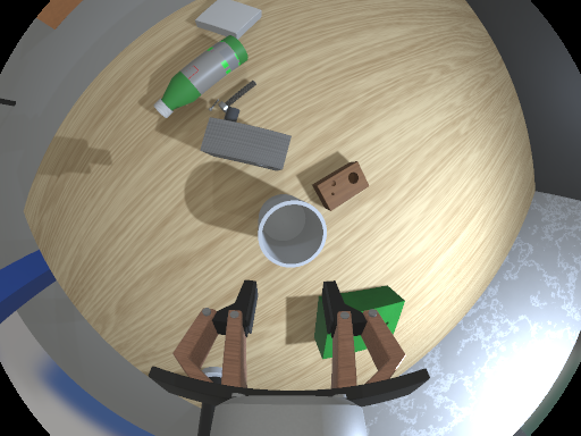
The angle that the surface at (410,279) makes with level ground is 0°.
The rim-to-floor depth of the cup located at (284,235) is 8.1 cm.
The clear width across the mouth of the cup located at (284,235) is 6.7 cm.
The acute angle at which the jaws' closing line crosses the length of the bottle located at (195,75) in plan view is 42°.
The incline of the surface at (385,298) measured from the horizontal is 90°.
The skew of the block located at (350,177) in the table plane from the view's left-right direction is 31°.
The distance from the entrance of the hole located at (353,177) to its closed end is 1.3 cm.
